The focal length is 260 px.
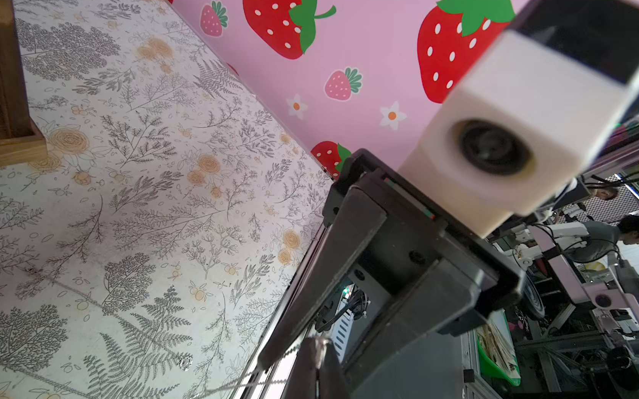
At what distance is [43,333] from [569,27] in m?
0.417

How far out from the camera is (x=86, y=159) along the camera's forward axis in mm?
349

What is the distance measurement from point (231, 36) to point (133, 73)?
285 mm

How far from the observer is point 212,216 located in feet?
1.378

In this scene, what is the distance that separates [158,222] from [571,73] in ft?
1.397

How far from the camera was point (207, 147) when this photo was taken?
1.570ft

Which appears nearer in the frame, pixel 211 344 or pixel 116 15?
pixel 211 344

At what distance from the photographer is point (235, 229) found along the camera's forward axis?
435 mm

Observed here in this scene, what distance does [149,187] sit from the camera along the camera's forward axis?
382mm

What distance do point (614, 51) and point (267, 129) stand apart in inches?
23.46

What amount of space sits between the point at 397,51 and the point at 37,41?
0.605 meters

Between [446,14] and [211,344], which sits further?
[446,14]

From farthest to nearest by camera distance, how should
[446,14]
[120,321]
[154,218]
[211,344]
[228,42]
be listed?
[228,42] > [446,14] > [154,218] > [211,344] > [120,321]

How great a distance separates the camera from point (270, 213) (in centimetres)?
49.8

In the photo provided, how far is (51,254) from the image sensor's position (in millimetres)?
286

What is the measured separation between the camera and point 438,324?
0.107 meters

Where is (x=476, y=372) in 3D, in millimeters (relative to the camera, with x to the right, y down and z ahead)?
(411, 424, 654)

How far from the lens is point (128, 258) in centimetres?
32.7

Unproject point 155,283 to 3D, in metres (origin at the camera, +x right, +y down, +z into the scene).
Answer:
(-0.210, 0.101, 0.332)

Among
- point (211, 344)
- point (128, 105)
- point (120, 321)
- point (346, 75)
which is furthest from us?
point (346, 75)

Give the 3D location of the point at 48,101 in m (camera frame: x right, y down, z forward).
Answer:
(-0.367, -0.125, 0.354)

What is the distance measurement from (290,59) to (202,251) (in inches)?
18.70

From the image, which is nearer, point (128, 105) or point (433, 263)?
point (433, 263)
